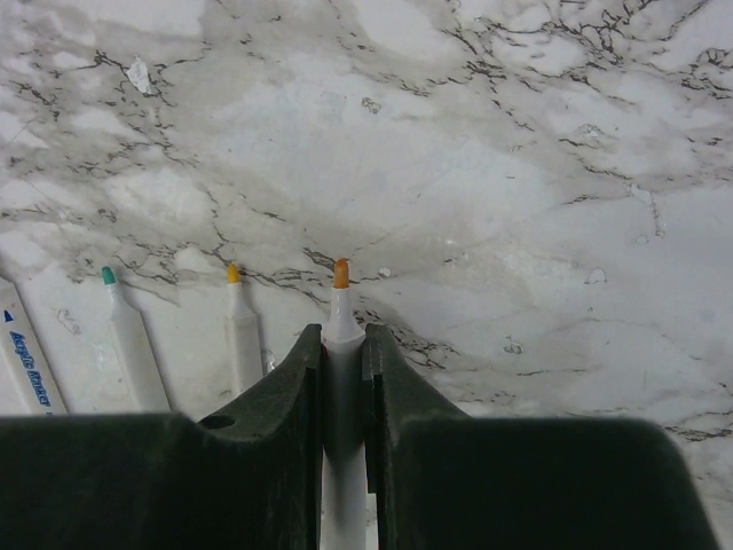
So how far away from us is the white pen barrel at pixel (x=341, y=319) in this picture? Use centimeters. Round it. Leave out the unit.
13

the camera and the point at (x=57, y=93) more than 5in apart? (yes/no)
yes

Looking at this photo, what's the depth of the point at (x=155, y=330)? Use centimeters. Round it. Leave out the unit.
18

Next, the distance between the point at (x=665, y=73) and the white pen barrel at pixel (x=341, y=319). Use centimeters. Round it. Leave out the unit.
15

